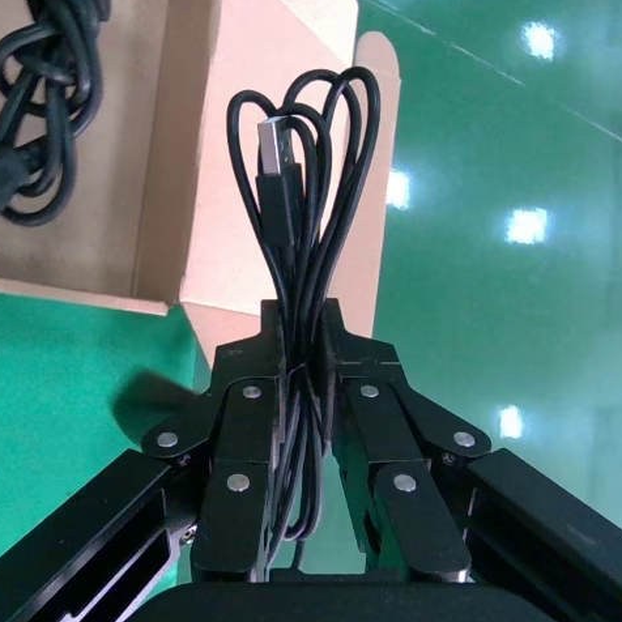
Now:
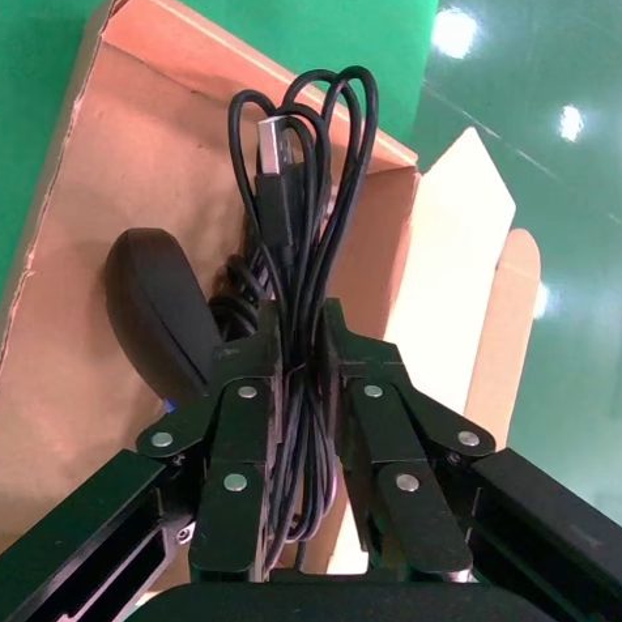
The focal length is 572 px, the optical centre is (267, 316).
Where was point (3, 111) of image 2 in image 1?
out of view
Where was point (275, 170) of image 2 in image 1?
moved
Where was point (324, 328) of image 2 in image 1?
on the gripper
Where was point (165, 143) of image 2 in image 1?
out of view
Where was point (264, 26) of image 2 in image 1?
out of view
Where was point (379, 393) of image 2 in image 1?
on the gripper
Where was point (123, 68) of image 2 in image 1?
out of view
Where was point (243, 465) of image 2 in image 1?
on the gripper
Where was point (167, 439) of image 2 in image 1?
on the gripper
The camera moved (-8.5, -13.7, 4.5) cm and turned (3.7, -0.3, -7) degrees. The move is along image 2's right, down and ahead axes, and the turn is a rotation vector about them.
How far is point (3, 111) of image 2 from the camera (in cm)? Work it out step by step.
In image 1: out of view, so can't triangulate
Depth by eye ≈ 24.4 cm
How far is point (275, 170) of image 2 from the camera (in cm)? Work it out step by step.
In image 1: it moved, so can't triangulate
Depth by eye ≈ 13.7 cm
